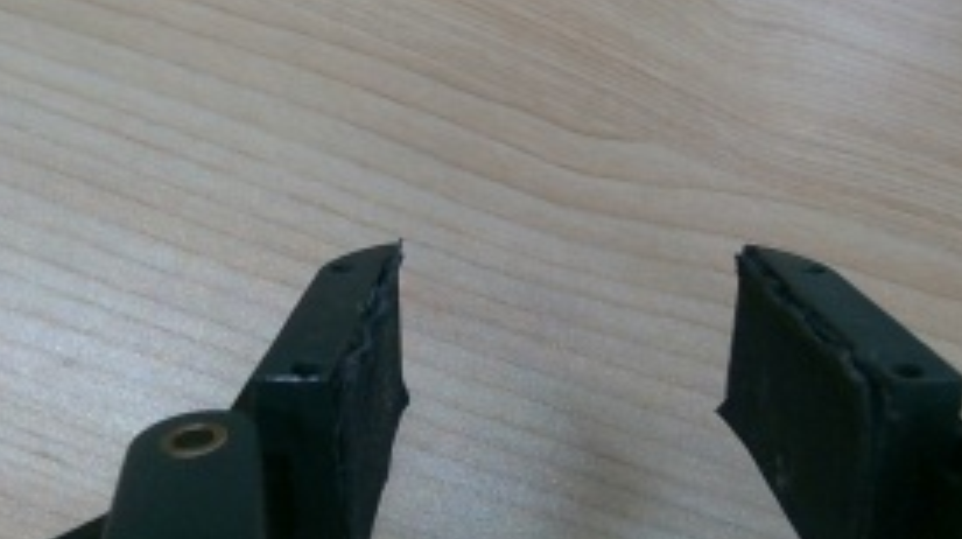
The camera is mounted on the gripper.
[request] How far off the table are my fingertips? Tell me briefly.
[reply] The tool tip's height over the table is 2.4 centimetres.
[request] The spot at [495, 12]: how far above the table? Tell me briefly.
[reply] Relative to the table, the height of the spot at [495, 12] is 0.0 centimetres.
